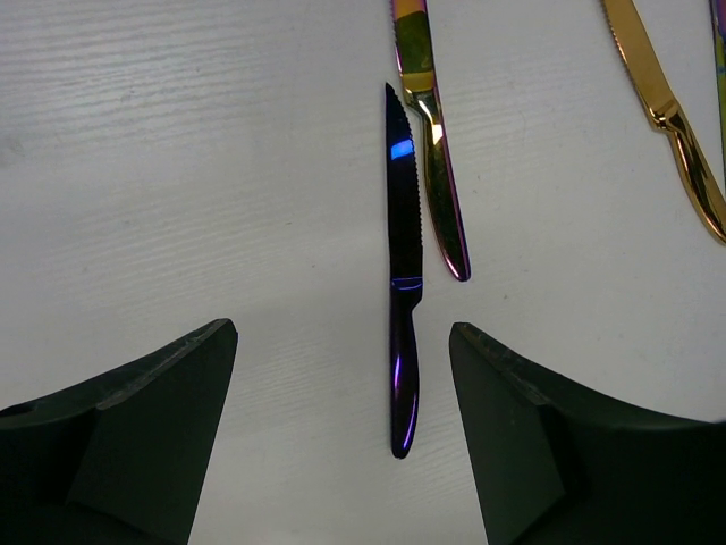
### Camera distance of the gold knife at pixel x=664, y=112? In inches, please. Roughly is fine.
10 inches.

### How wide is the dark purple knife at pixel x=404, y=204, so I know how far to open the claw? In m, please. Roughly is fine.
0.02 meters.

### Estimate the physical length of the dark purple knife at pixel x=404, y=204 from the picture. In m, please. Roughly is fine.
0.20 meters.

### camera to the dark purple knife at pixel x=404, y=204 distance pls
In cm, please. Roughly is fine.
24 centimeters.

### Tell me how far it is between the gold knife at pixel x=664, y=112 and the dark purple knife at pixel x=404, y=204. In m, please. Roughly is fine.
0.17 meters.

